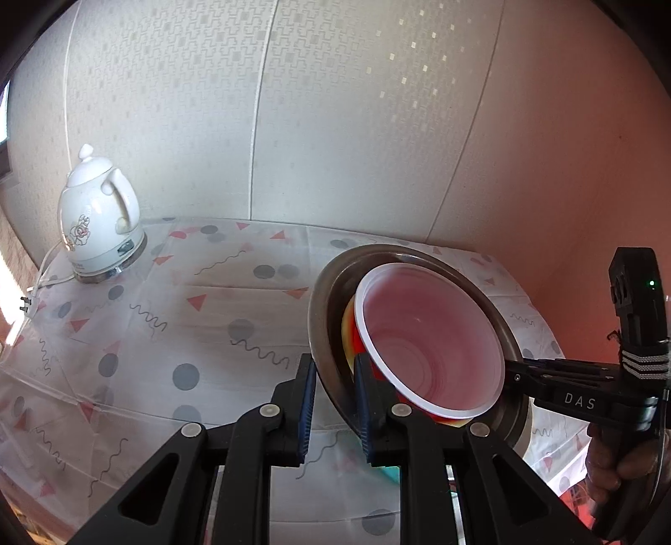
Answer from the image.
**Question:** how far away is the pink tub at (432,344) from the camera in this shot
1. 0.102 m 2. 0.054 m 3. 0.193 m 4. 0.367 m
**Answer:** 3

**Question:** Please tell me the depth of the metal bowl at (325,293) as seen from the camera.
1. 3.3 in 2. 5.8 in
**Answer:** 2

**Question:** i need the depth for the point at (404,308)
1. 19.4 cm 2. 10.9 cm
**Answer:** 1

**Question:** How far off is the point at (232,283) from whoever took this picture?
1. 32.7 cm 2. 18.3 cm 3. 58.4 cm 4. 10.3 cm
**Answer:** 1

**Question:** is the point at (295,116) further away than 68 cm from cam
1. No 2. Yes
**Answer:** 1

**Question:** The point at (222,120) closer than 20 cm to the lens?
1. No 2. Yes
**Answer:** 1

